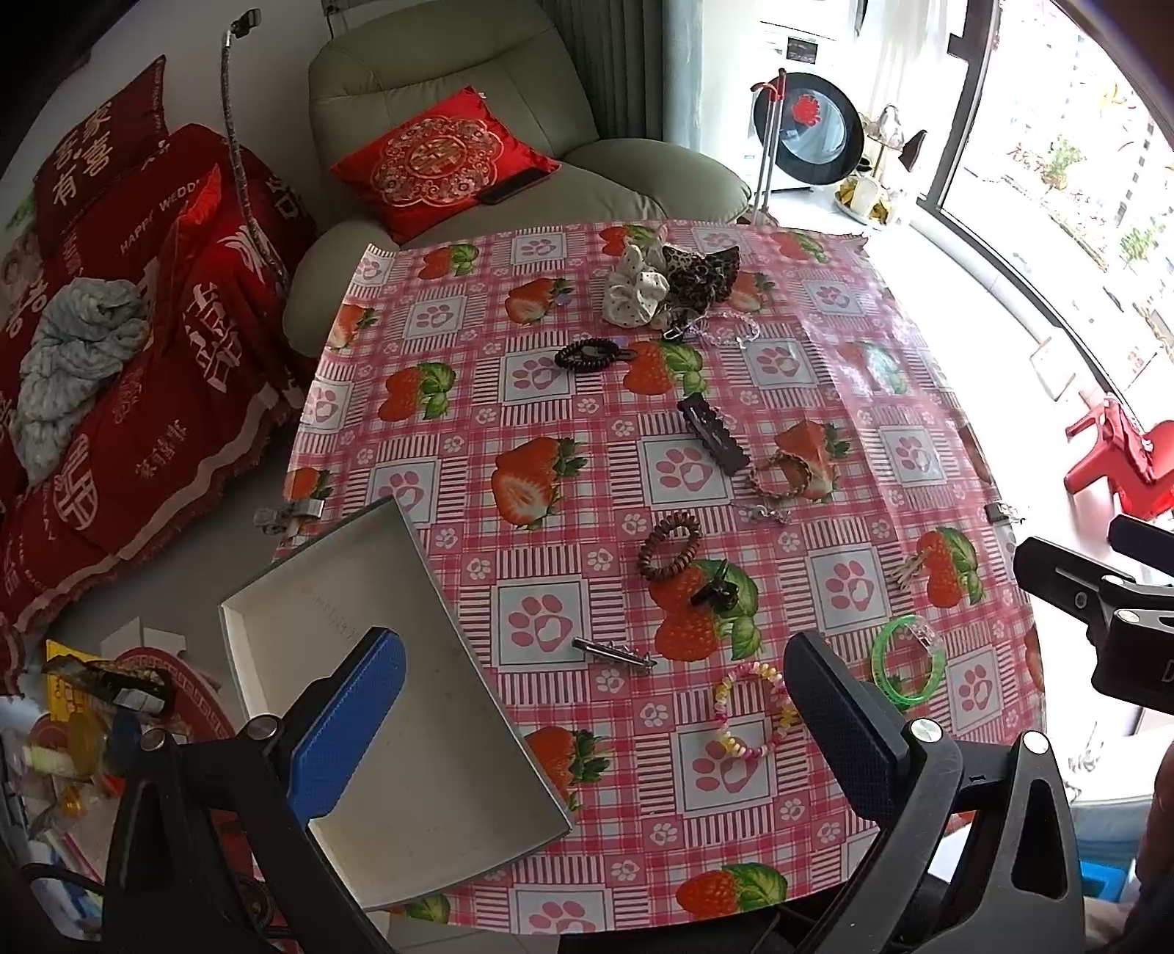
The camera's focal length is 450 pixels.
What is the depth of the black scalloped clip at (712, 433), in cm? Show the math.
Physical size ≈ 8.0 cm
Opposite edges: (686, 397), (740, 470)
Size in pixels = √((740 − 686)² + (470 − 397)²) = 91 px
Distance from the camera = focal length × physical size / size in pixels = 450 × 8.0 / 91 = 39.6 cm
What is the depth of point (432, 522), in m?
0.375
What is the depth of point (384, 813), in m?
0.260
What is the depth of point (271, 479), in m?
1.023
